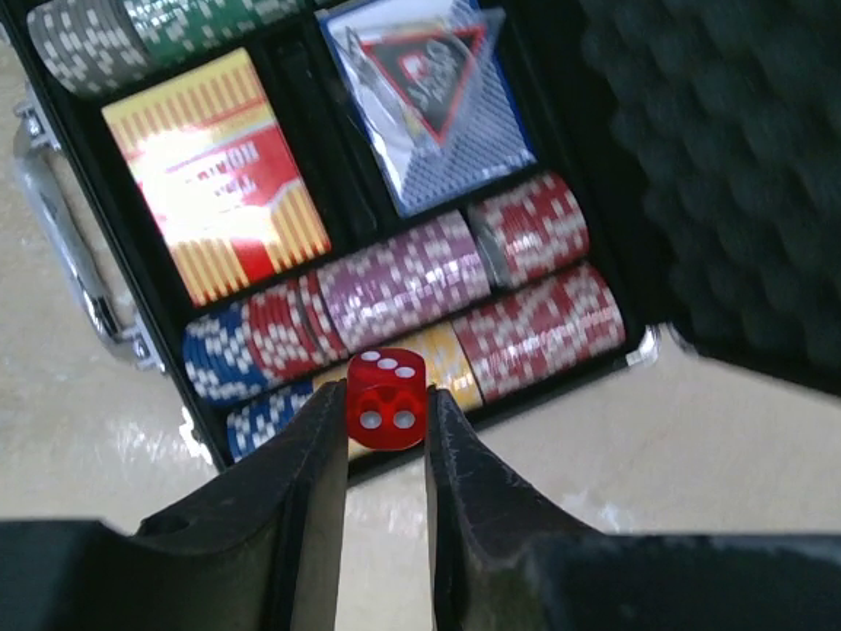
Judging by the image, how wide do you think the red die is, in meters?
0.016 m
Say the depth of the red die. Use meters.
0.131 m
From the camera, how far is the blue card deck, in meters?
0.254 m
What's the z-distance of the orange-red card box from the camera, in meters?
0.266 m
